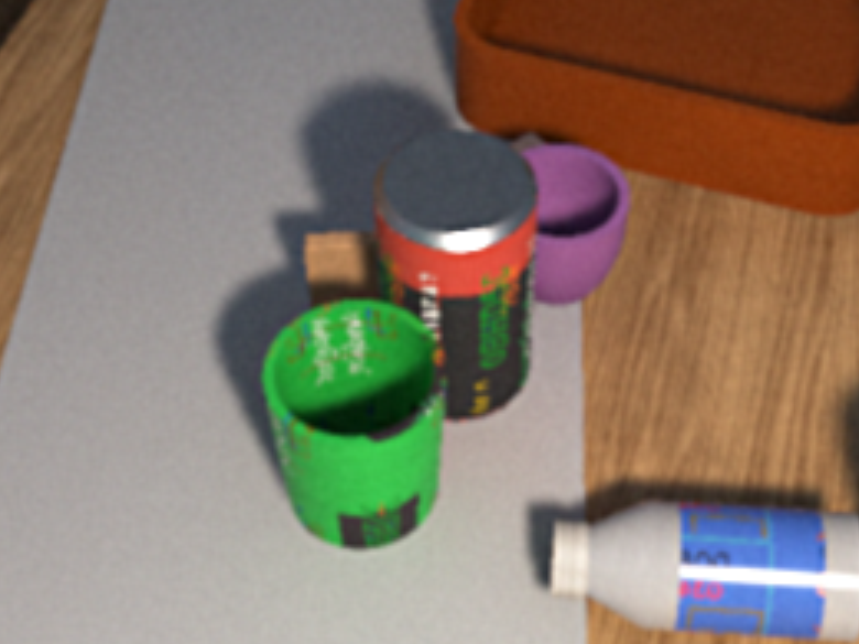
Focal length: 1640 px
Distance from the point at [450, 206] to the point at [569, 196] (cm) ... 14.5
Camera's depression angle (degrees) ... 51
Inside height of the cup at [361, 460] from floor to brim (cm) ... 7.6
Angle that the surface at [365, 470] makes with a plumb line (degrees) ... 2
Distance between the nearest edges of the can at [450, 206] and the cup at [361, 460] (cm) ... 0.5
